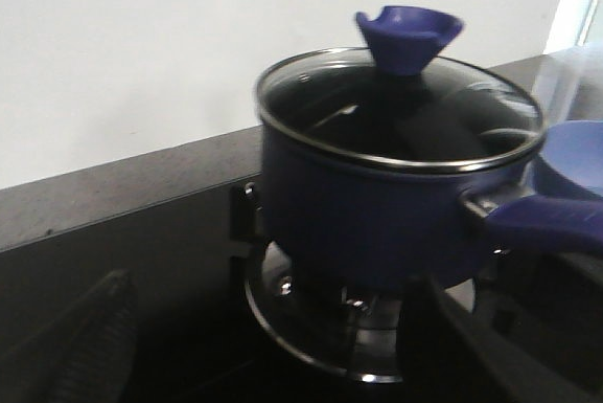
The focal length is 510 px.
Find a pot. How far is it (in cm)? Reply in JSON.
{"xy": [398, 147], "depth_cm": 25.0}
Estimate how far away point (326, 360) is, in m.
0.31
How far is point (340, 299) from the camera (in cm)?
32.0
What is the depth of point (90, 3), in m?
0.44
